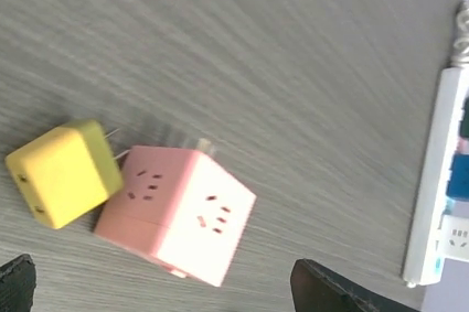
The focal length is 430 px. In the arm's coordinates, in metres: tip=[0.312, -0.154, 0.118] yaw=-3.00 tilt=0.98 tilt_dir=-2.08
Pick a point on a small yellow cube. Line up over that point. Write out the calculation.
Small yellow cube: pixel (63, 172)
Going straight down, the gripper lands at: (42, 228)
Error right in the image ≈ 0.005 m
Error up in the image ≈ 0.029 m
Image right, in the arm's axes = (cos(yaw), sin(yaw)) = (cos(-3.00), sin(-3.00)) = (-0.990, -0.141)
Image up, in the arm's axes = (-sin(yaw), cos(yaw)) = (0.141, -0.990)
Move = error right × image right + error up × image up = 0.005 × (-0.990, -0.141) + 0.029 × (0.141, -0.990) = (-0.001, -0.029) m
Target = tip + move = (0.312, -0.154) + (-0.001, -0.029) = (0.311, -0.183) m
Length of the move = √((-0.001)² + (-0.029)²) = 0.029 m
Lined up already (within 0.02 m)? 0.029 ≥ 0.02, so no
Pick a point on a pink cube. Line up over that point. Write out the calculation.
Pink cube: pixel (181, 214)
Going straight down, the gripper lands at: (42, 228)
Error right in the image ≈ 0.051 m
Error up in the image ≈ 0.007 m
Image right, in the arm's axes = (cos(yaw), sin(yaw)) = (cos(-3.00), sin(-3.00)) = (-0.990, -0.141)
Image up, in the arm's axes = (-sin(yaw), cos(yaw)) = (0.141, -0.990)
Move = error right × image right + error up × image up = 0.051 × (-0.990, -0.141) + 0.007 × (0.141, -0.990) = (-0.050, -0.014) m
Target = tip + move = (0.312, -0.154) + (-0.050, -0.014) = (0.262, -0.168) m
Length of the move = √((-0.050)² + (-0.014)²) = 0.052 m
Lined up already (within 0.02 m)? 0.052 ≥ 0.02, so no
